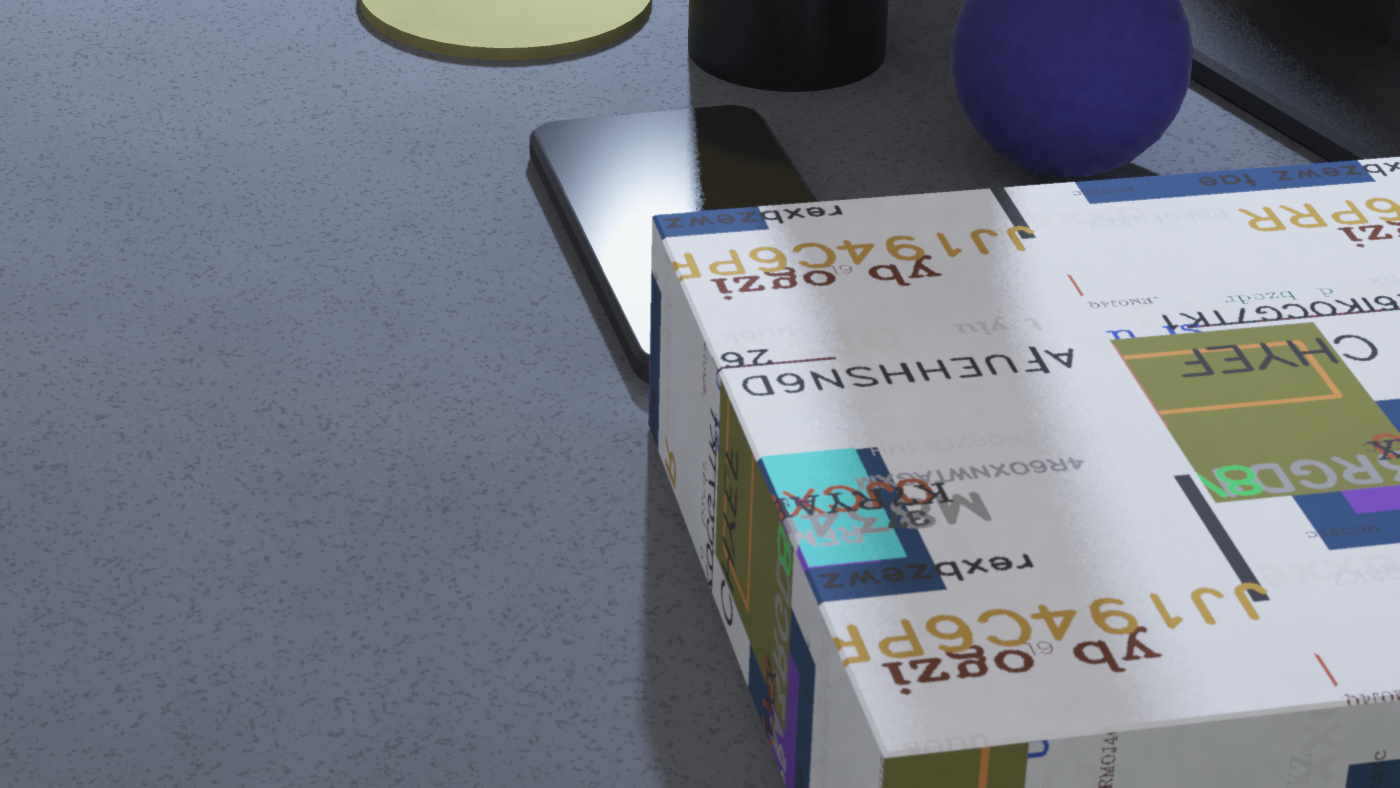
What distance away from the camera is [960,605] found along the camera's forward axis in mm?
589

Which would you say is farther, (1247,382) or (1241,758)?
(1247,382)

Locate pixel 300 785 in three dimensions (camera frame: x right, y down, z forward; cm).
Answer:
(-8.1, 7.9, 63.1)

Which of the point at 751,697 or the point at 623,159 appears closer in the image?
the point at 751,697

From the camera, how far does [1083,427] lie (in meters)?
0.646

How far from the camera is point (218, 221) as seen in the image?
0.841 m

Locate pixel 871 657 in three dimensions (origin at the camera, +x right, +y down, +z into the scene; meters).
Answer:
(0.032, 0.048, 0.574)

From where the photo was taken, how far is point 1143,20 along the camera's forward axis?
32.93 inches

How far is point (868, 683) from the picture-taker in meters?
0.567

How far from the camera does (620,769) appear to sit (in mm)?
638

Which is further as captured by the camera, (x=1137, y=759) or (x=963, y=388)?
(x=963, y=388)

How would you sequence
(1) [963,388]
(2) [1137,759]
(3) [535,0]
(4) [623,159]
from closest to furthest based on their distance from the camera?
(2) [1137,759], (1) [963,388], (4) [623,159], (3) [535,0]

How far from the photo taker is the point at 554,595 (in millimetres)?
692

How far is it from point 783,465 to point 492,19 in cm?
35.3

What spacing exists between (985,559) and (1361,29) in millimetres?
395

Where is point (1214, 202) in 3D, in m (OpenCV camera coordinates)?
(0.121, -0.045, 0.736)

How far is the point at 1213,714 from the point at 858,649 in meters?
0.066

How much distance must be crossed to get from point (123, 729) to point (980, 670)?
18.7 centimetres

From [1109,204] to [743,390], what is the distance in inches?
4.92

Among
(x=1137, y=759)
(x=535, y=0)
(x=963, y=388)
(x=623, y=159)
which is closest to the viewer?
(x=1137, y=759)

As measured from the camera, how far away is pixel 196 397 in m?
0.761

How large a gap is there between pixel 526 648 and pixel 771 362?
8.2 cm

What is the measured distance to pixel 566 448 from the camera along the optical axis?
74.5 centimetres
